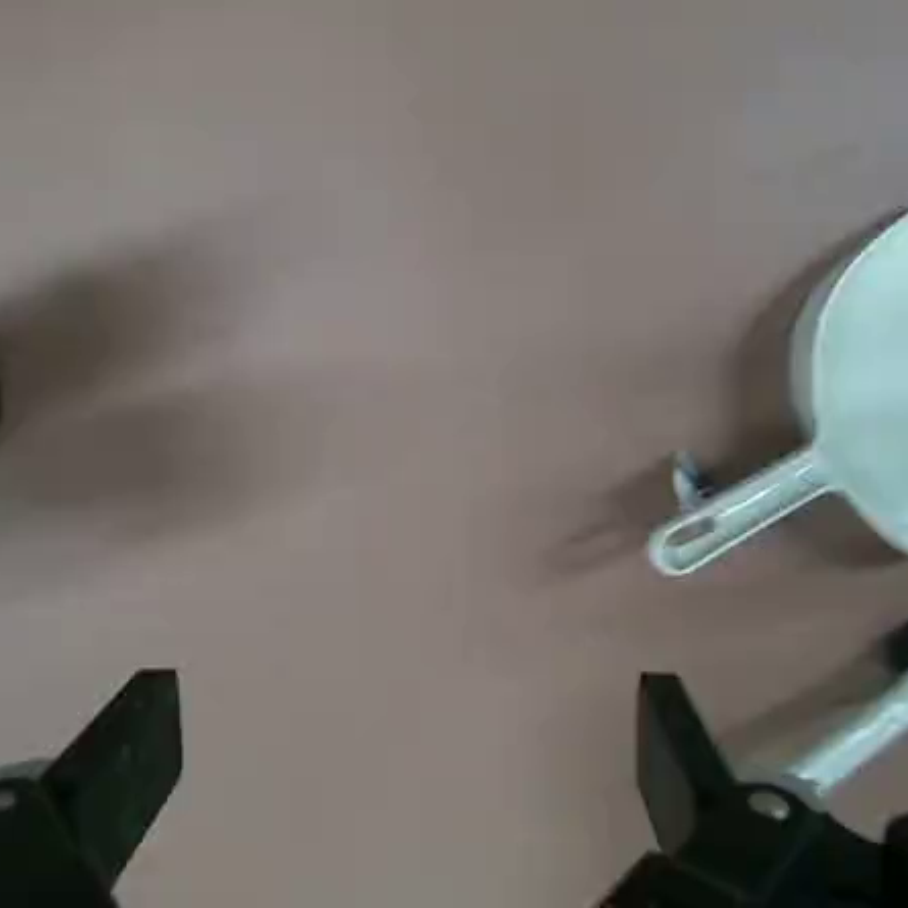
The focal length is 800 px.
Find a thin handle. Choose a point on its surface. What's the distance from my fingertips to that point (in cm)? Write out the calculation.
Where the fingertips would meet: at (414, 686), depth: about 15.6 cm
Thin handle: at (745, 509), depth: about 48.6 cm
Ahead = object depth - fingertip depth = 48.6 - 15.6 = 33.0 cm
Right of the fingertips: about 18.6 cm
Down from the fingertips: about -0.2 cm
Straight-line distance = sqrt(ahead^2 + right^2 + down^2) = sqrt(33.0^2 + 18.6^2 + (-0.2)^2) = 37.9 cm
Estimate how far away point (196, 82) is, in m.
0.525
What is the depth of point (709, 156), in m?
0.523
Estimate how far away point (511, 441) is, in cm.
55.2
